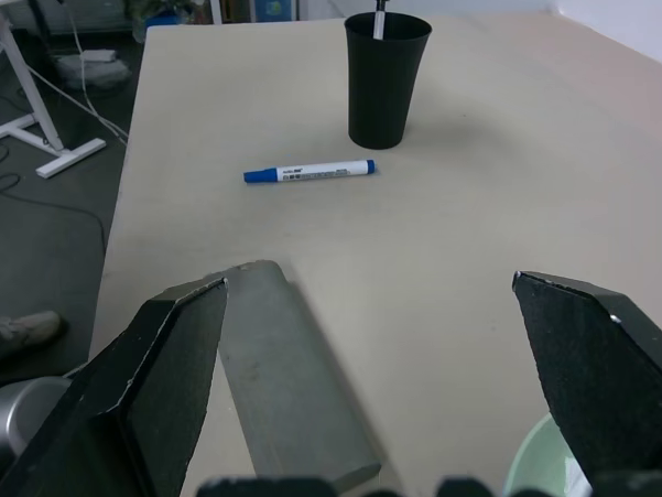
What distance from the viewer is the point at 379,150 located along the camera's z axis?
451mm

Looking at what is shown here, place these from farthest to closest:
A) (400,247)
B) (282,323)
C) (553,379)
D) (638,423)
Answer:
(400,247) → (282,323) → (553,379) → (638,423)

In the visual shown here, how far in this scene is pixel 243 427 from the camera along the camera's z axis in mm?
227

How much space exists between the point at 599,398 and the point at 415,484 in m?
0.179

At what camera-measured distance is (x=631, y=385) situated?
6.7cm

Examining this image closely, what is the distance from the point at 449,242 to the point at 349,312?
112 millimetres

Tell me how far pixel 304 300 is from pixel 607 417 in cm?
24.0

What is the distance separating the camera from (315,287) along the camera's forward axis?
313 millimetres

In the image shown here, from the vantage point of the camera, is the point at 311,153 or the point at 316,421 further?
the point at 311,153

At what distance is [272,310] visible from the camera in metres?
0.283

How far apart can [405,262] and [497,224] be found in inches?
3.91

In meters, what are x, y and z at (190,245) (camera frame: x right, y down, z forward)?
(-0.112, -0.002, 0.342)

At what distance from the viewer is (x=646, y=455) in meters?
0.065

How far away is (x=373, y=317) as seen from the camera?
299 mm

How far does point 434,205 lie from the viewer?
15.32 inches

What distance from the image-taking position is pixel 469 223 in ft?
1.228

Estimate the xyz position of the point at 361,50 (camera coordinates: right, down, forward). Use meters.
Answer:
(0.028, -0.182, 0.397)

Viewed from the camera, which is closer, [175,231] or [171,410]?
[171,410]

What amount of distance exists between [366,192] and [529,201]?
151 millimetres

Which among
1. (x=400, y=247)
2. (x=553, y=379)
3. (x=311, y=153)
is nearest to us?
(x=553, y=379)

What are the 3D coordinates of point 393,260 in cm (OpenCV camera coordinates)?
(4.8, 1.0, 33.8)

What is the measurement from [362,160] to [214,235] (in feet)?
0.525

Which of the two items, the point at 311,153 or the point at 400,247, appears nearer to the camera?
the point at 400,247
